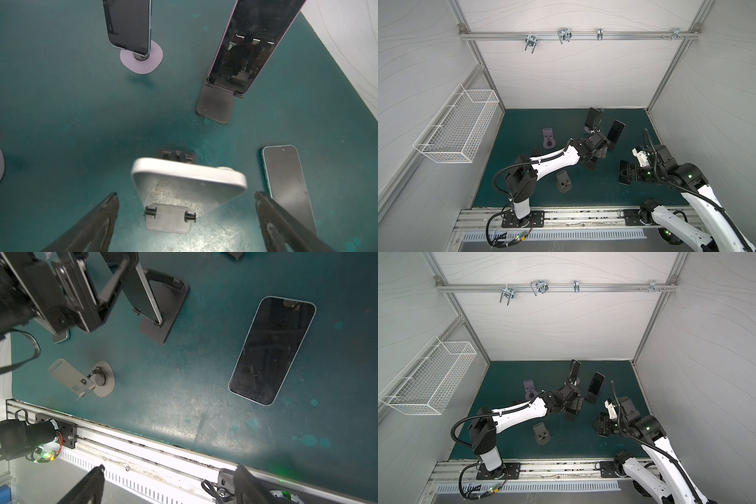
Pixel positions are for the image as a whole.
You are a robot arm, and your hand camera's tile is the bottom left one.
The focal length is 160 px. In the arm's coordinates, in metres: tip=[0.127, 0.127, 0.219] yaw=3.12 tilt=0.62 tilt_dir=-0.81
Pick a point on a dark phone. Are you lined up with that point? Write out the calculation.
Dark phone: at (273, 350)
Where the gripper would land if lowered vertically: (219, 411)
Offset right in the image ≈ 0.078 m
Offset up in the image ≈ 0.094 m
Image right, in the arm's axes = (cos(yaw), sin(yaw)) = (cos(3.12), sin(3.12)) = (-1.000, 0.022)
Image up, in the arm's axes = (-sin(yaw), cos(yaw)) = (-0.022, -1.000)
Move = offset right × image right + offset up × image up = 0.078 × (-1.000, 0.022) + 0.094 × (-0.022, -1.000) = (-0.080, -0.092) m
New position = tip + move = (0.127, 0.127) + (-0.080, -0.092) = (0.047, 0.035) m
Length of the move = √((-0.080)² + (-0.092)²) = 0.122 m
Lined up (within 0.02 m)? 0.122 ≥ 0.02, so no
